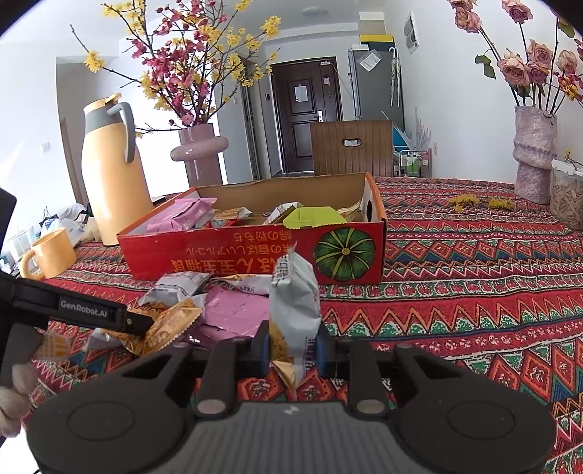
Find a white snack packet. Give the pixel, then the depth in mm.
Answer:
[295,306], 113 mm

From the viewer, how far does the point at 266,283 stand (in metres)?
0.236

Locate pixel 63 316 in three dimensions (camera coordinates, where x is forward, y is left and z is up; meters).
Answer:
(0.122, 0.144, -0.034)

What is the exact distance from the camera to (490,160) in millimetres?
885

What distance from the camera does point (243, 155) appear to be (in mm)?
3290

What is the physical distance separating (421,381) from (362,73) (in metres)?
3.310

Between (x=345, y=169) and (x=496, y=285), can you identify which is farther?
(x=345, y=169)

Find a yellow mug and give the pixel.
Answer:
(51, 253)

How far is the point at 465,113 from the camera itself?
1.041m

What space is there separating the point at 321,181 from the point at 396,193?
21.5 cm

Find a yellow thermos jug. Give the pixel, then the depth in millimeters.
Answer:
(109, 175), 426 millimeters

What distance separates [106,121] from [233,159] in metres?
2.832

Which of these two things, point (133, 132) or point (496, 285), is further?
point (133, 132)

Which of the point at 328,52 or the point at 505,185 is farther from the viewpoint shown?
the point at 328,52

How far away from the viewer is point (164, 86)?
0.441 meters

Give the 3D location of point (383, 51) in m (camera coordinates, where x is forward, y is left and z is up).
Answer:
(2.233, -1.032, 2.381)

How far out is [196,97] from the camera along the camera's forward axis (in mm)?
522

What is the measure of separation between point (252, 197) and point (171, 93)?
0.319 meters

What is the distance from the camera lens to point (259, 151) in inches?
149.66

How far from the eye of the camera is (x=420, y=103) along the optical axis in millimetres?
1843
